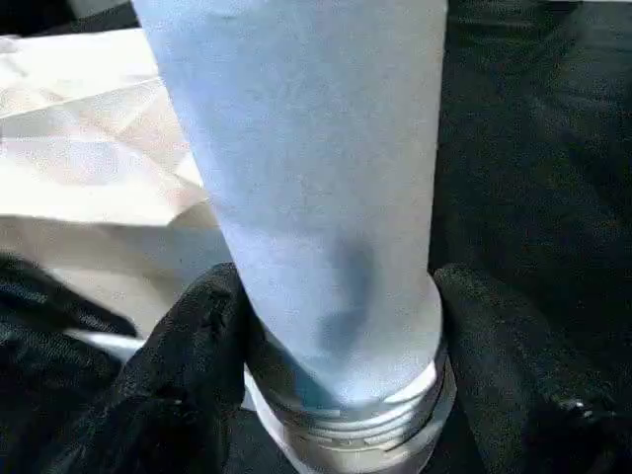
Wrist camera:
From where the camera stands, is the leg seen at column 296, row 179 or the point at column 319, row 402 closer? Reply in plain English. Pretty sure it's the leg seen at column 296, row 179.
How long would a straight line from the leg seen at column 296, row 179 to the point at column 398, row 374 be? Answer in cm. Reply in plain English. Somewhere around 5.1cm.
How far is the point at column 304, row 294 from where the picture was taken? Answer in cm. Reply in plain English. Roughly 7.3cm from the viewpoint.
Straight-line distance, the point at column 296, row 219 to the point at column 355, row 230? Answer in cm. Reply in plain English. They're about 1.0cm apart.
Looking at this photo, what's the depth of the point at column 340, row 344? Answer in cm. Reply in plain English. Estimated at 8.0cm.
